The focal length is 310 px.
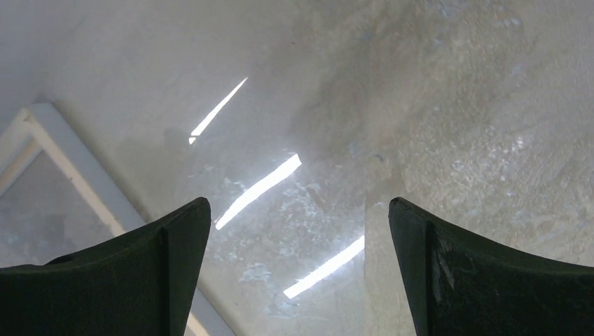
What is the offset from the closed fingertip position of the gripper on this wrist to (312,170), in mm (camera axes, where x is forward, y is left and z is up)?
(59, -9, 17)

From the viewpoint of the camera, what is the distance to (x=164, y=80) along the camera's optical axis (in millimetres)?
215

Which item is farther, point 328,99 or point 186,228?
point 328,99

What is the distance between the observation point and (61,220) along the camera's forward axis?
291 mm

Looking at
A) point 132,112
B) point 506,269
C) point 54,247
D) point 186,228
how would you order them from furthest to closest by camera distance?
1. point 54,247
2. point 132,112
3. point 186,228
4. point 506,269

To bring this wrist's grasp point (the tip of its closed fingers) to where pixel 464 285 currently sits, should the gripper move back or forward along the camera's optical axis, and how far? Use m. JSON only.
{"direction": "back", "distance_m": 0.069}

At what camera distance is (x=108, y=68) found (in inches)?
8.80

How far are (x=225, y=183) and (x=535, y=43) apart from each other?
207 millimetres

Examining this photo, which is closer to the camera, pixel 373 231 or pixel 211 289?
pixel 373 231

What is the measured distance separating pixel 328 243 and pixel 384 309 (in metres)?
0.068

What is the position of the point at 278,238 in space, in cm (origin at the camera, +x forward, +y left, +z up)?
(23.4, 1.9, -5.0)

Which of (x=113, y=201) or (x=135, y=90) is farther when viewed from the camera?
(x=113, y=201)

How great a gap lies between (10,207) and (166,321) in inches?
12.70

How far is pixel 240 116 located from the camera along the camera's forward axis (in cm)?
20.9

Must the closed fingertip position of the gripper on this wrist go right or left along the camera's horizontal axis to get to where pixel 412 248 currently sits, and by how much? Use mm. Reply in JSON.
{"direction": "right", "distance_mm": 45}

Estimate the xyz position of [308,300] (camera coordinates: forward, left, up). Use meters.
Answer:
(0.246, -0.005, -0.103)

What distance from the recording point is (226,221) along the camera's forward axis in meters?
0.241

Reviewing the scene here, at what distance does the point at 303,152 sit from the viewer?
0.206 meters

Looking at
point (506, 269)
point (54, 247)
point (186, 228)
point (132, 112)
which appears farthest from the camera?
point (54, 247)

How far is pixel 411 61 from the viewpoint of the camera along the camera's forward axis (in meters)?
0.172

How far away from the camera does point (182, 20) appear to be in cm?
19.8

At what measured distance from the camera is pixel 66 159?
9.46 inches

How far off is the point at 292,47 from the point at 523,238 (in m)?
0.186

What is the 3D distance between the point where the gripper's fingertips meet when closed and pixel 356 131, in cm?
6.9

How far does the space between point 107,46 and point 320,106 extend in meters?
0.162

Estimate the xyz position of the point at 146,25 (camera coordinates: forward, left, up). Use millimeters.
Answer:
(205, 106, 101)

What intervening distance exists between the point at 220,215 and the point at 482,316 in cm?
20.0
